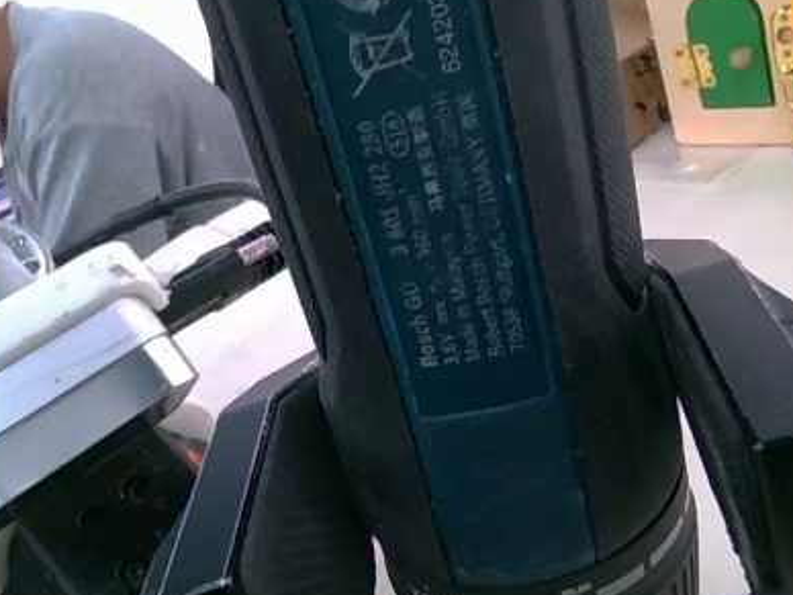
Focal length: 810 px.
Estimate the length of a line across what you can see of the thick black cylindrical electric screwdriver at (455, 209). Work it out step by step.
Actual size ~ 3.1 cm
Endpoints: (280, 239), (633, 180)
Size in the image = sqrt((633 - 280)**2 + (239 - 180)**2) = 358 px
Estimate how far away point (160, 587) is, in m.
0.06
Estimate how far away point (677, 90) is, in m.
0.48
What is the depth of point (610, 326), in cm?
7.0
